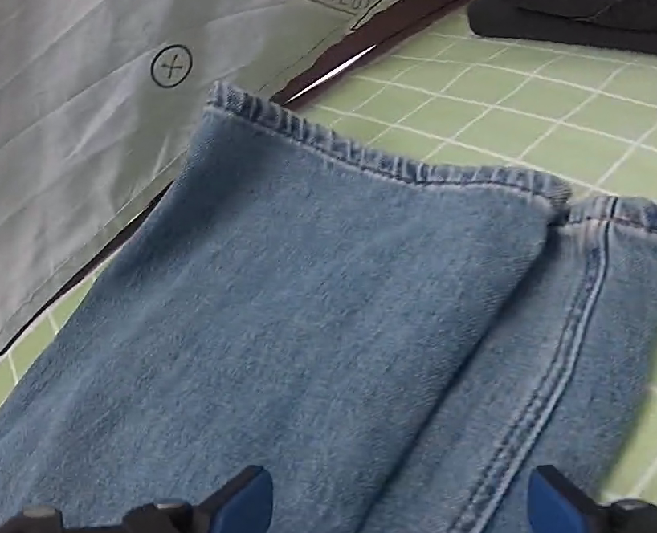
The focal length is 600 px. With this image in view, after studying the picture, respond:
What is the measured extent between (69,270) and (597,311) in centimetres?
30.9

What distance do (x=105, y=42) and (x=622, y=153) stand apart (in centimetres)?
28.5

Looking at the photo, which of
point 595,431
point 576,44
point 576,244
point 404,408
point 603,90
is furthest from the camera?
point 576,44

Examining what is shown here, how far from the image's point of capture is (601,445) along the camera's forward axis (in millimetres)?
151

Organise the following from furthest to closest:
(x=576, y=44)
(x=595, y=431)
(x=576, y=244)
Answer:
(x=576, y=44) → (x=576, y=244) → (x=595, y=431)

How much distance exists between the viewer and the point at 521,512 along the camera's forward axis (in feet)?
0.48

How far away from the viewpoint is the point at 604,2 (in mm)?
294

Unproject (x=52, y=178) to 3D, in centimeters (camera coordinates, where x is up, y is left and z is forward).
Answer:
(5.6, 16.8, 33.6)

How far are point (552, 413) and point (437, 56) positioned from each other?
29.3cm

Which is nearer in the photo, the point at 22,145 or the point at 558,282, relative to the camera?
the point at 558,282

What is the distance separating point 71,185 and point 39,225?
0.104ft

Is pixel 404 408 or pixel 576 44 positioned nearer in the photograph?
pixel 404 408

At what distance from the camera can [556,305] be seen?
0.19 metres

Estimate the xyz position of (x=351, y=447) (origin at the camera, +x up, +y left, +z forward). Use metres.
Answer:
(-0.054, -0.006, 0.173)

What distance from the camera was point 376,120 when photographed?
0.35 meters

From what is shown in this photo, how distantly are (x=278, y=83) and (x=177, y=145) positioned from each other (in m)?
0.08

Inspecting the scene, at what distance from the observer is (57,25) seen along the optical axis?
0.991 feet

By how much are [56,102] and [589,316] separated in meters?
0.30

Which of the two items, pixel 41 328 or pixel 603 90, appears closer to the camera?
pixel 603 90

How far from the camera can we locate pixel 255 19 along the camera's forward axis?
35.1 centimetres

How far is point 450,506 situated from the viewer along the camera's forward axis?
155 mm

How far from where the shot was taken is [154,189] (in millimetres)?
367

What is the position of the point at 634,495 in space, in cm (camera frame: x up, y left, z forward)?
(-6.2, -8.3, 14.0)
